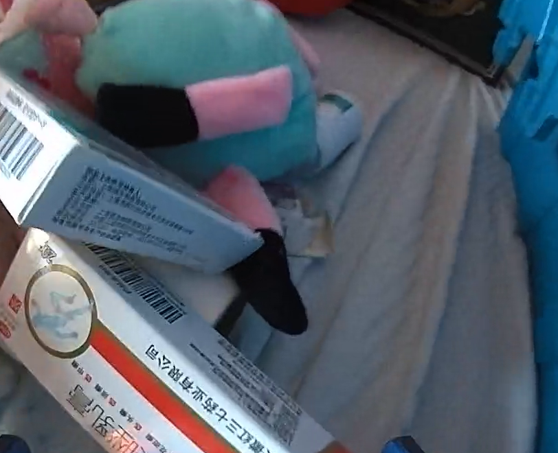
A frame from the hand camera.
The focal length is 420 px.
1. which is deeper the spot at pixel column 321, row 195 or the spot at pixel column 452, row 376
The spot at pixel column 321, row 195.
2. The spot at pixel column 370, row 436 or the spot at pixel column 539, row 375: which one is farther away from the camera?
The spot at pixel column 539, row 375.
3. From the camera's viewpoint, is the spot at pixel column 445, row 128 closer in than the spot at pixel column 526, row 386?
Nope.
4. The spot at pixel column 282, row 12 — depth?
382 millimetres.
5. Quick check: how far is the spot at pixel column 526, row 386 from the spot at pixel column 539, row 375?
13 millimetres.
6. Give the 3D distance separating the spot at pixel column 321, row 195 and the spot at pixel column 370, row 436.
120 millimetres.
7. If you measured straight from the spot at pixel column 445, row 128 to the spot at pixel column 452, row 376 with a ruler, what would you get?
213 millimetres.
